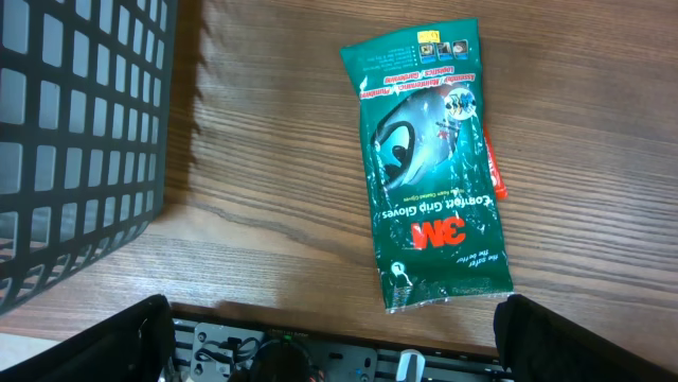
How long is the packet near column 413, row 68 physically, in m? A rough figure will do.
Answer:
0.28 m.
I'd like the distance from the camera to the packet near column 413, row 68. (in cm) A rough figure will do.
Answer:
34 cm.
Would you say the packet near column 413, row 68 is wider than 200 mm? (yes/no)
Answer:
No.
